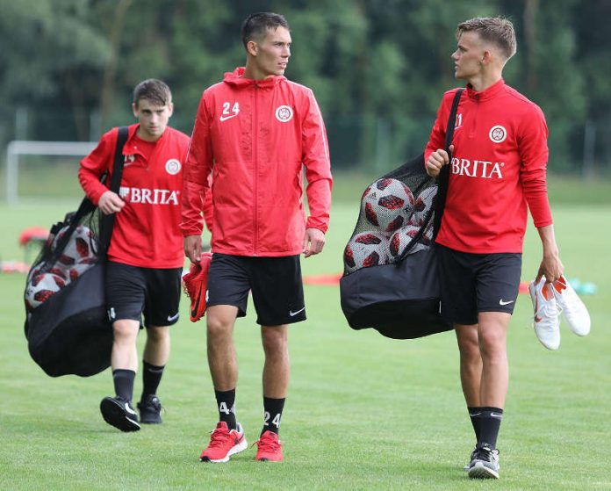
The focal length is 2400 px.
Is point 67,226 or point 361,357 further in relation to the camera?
point 361,357

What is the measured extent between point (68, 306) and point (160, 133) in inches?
48.3

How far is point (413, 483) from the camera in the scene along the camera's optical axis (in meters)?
10.7

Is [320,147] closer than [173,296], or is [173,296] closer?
[320,147]

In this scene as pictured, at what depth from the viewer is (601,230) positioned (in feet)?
176

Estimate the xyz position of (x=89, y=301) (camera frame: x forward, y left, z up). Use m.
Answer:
(13.94, 1.25, -0.33)

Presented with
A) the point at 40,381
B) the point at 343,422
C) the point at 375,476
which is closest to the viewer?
the point at 375,476

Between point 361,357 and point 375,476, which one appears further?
point 361,357

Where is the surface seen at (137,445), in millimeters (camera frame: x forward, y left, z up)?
(12633, 886, -1054)

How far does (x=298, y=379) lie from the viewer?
17781 mm

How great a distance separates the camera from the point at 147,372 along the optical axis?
48.5ft

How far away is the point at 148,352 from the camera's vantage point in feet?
49.0

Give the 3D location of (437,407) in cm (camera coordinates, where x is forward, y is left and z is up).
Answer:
(1543, -85, -104)

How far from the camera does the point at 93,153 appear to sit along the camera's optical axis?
571 inches

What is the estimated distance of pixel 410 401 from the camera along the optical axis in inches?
626

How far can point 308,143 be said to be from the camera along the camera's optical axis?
12000 millimetres

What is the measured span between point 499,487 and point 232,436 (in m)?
1.88

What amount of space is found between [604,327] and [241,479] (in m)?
13.3

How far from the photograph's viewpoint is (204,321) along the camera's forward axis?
25.2 meters

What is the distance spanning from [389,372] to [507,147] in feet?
24.6

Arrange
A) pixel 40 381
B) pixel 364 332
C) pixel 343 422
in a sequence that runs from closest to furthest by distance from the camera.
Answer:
pixel 343 422 → pixel 40 381 → pixel 364 332

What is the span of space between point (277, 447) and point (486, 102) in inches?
81.0

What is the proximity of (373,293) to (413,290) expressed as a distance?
0.20 metres
